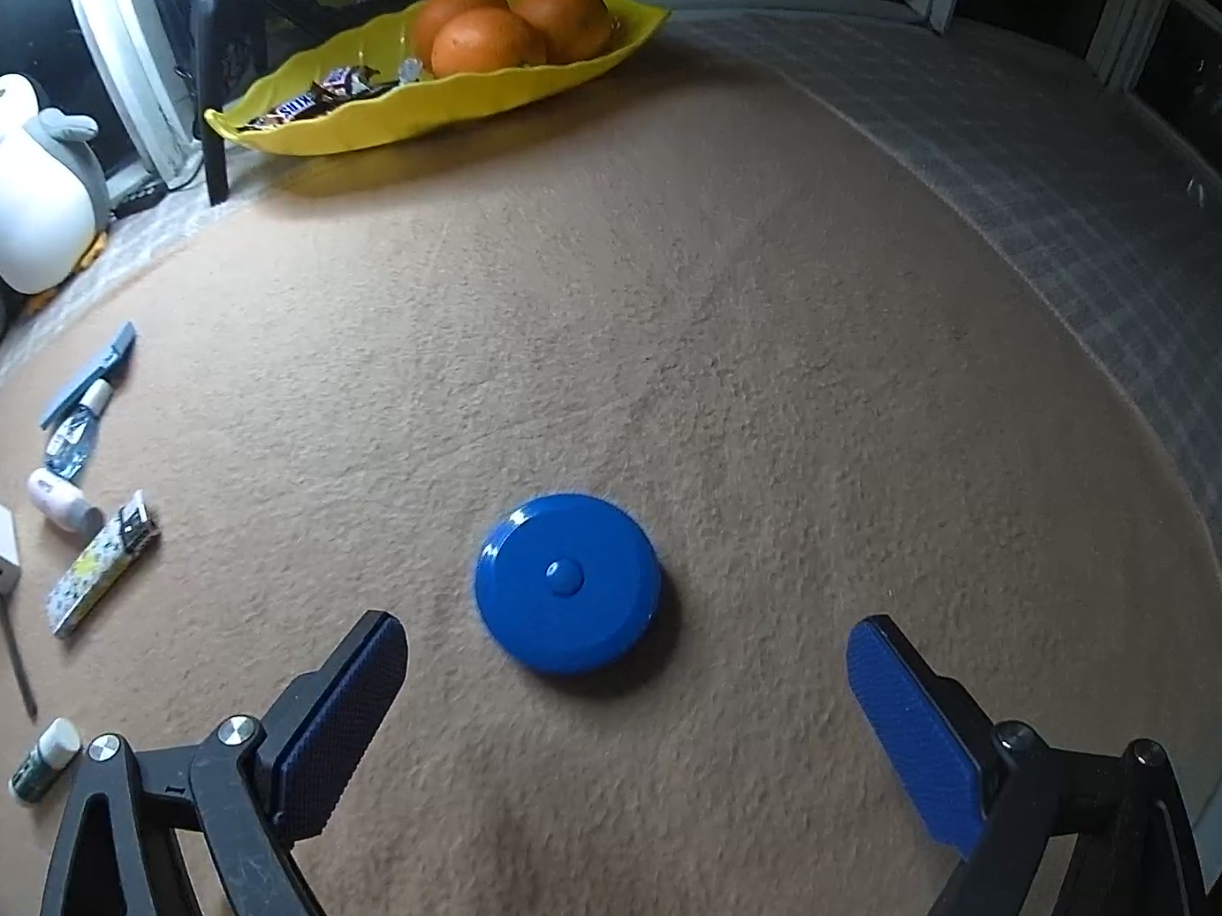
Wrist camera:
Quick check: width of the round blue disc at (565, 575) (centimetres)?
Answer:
It's about 4.9 cm across.
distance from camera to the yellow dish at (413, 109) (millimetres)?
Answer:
Roughly 220 mm.
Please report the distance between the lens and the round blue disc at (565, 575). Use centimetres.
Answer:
It's about 14.3 cm away.
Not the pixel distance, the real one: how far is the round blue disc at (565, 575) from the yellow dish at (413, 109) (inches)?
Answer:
Best guess: 9.5 in.
